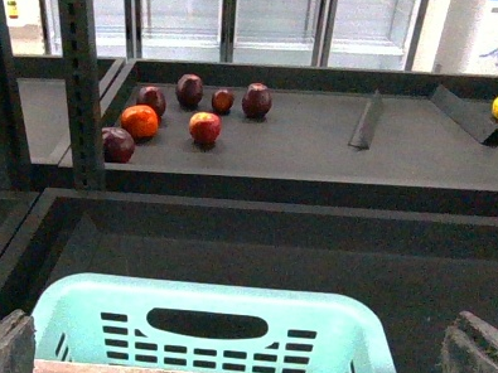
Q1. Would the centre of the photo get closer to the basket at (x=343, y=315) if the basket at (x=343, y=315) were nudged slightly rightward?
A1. no

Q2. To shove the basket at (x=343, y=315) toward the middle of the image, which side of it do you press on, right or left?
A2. right

